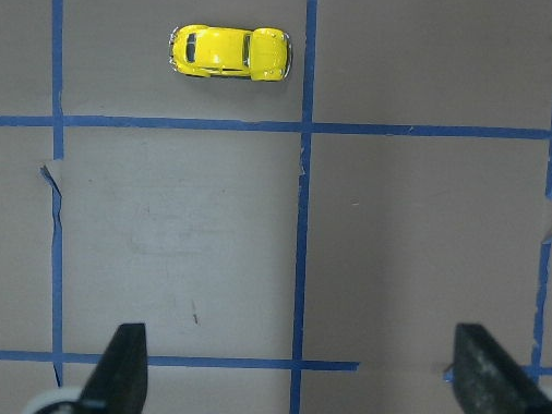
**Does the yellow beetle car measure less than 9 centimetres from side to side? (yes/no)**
Yes.

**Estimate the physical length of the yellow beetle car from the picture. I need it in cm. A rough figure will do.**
11

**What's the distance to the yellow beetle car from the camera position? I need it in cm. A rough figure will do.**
44

